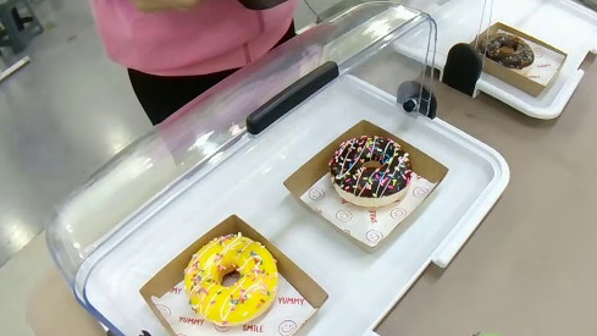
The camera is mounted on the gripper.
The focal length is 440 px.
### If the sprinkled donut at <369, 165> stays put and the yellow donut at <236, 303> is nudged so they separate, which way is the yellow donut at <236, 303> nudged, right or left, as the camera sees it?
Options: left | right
left

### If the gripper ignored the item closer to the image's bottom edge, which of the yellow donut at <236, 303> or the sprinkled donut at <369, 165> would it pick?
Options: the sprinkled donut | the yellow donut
the sprinkled donut

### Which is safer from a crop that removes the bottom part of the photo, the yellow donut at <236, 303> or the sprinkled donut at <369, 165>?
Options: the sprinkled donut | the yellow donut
the sprinkled donut

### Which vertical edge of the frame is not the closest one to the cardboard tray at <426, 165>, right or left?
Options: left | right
left

